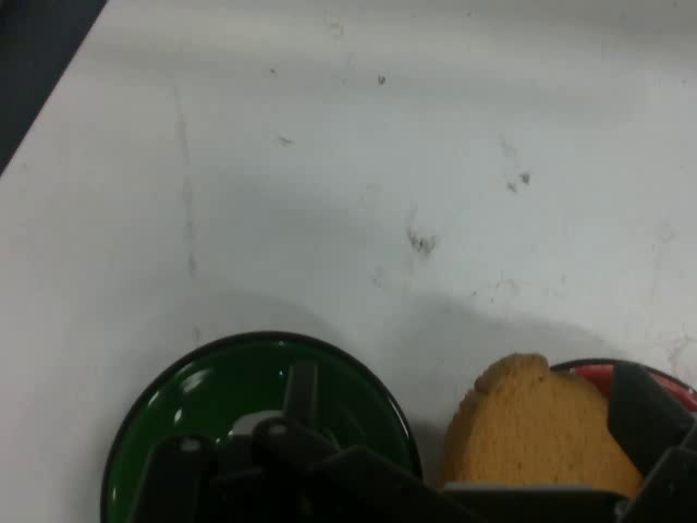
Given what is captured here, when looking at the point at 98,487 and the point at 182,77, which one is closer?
the point at 98,487

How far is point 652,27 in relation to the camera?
0.473 m

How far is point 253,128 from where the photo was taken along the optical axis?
17.09 inches

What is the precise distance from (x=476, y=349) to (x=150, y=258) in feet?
0.659

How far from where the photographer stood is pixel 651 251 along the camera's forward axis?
0.407 m

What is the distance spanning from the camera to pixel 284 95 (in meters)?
0.445

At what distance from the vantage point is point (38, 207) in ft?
1.342

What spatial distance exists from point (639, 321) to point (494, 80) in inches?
7.25

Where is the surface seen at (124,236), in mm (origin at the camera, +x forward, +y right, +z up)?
(403, -137, 14)

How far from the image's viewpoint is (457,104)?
44.4cm

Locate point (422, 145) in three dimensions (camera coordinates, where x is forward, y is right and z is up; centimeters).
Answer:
(43.0, 4.7, 7.5)

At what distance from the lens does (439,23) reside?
47.1cm

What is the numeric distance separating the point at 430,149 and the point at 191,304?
0.592 ft

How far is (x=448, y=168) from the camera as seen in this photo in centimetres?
42.4

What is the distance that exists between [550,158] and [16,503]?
370 millimetres

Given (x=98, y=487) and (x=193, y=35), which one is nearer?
(x=98, y=487)

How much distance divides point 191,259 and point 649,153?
301mm

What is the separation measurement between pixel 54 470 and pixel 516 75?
374 millimetres

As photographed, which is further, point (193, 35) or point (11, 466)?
point (193, 35)

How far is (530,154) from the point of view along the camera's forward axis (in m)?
0.428

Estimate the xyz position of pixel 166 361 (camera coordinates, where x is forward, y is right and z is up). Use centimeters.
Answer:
(37.7, -10.4, -5.7)
